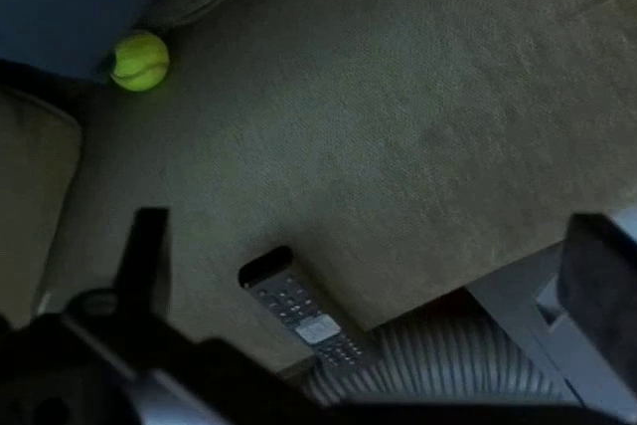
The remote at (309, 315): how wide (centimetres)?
Roughly 4.6 centimetres
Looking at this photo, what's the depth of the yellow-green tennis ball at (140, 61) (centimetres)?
Roughly 70.9 centimetres
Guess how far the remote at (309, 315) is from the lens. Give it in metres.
Roughly 0.622 metres
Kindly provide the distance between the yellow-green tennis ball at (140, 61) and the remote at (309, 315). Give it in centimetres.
Roughly 28.9 centimetres
